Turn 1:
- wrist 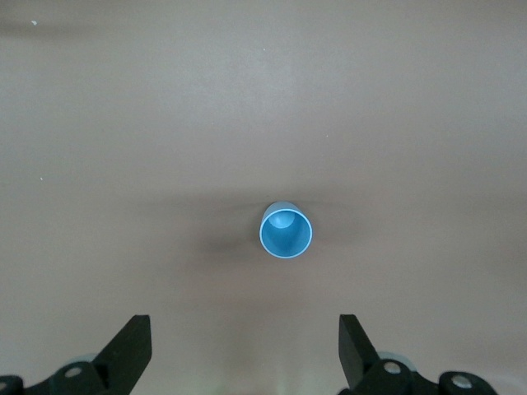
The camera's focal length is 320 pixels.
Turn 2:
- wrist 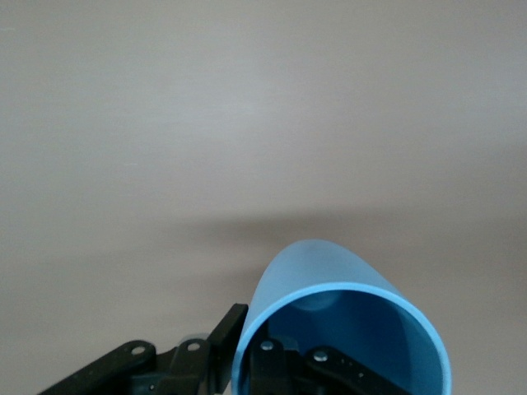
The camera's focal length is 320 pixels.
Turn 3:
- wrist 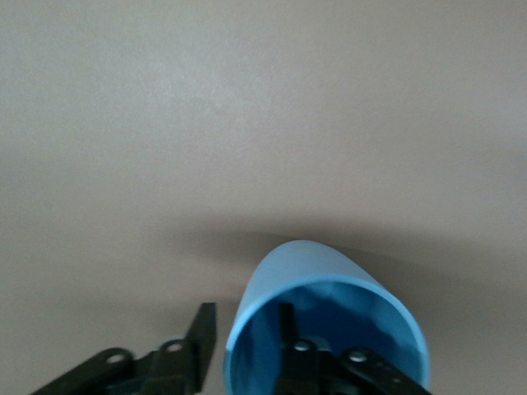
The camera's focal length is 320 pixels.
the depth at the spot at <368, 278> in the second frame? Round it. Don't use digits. Fourteen centimetres
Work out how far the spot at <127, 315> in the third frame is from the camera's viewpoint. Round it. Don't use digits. Twenty-two centimetres
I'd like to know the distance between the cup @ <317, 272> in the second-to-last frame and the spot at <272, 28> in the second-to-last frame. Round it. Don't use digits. Twenty-seven centimetres
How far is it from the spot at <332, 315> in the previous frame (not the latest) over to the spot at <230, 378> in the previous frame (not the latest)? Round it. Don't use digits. Twelve centimetres
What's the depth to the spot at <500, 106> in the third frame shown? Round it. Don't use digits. Twenty centimetres
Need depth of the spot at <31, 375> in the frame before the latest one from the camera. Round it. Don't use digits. Thirty-seven centimetres
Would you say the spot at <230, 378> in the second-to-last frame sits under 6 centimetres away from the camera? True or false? False
